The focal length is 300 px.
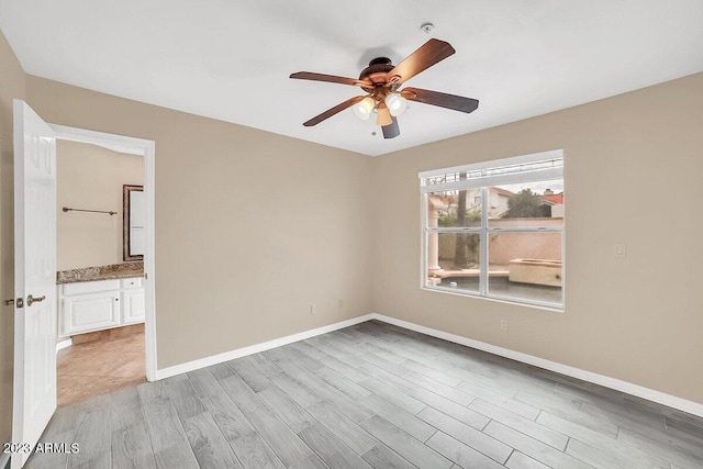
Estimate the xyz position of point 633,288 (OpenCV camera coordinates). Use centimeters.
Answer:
(245, 47, 257)

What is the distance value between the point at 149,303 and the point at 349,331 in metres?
2.47

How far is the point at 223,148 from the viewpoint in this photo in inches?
127

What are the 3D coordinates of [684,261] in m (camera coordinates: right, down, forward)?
(2.64, 0.22, 2.34)

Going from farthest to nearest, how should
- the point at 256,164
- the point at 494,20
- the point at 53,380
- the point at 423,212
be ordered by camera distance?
the point at 423,212 > the point at 256,164 > the point at 53,380 > the point at 494,20

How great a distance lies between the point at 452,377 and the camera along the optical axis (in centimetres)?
288

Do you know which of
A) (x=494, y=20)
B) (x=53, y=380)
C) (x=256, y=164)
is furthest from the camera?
(x=256, y=164)

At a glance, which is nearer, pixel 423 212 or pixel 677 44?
pixel 677 44

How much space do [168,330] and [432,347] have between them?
2.90 m

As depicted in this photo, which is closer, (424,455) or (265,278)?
(424,455)

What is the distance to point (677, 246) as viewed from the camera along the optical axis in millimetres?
2375

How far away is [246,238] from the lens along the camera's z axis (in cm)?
340

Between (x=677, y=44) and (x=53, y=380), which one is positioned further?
(x=53, y=380)

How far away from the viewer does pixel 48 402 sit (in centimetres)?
216

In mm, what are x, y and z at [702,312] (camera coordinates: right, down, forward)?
(2698, 600, 2271)

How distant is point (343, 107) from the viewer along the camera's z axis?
84.2 inches

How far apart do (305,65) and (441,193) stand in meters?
2.58

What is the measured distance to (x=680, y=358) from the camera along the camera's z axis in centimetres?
236

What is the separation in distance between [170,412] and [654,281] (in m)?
4.09

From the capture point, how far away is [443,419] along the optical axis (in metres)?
2.25

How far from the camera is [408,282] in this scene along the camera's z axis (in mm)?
4324

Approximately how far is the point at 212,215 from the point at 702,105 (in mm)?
4335

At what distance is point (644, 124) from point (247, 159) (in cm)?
379
